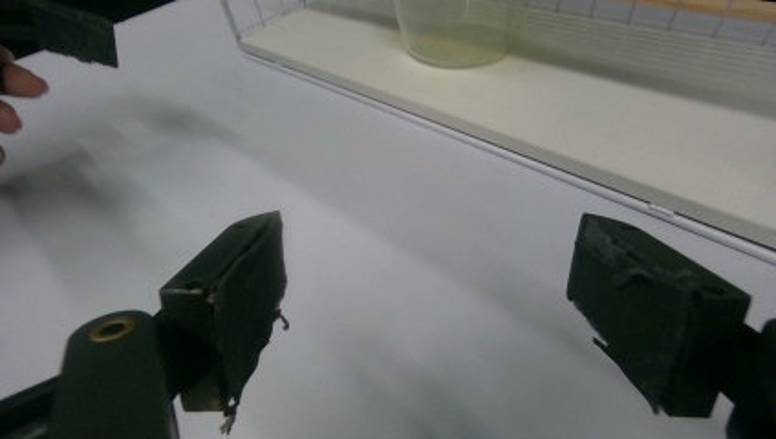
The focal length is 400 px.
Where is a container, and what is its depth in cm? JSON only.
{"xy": [456, 32], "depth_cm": 24.3}
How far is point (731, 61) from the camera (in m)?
0.232
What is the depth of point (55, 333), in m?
0.177
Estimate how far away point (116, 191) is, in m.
0.243
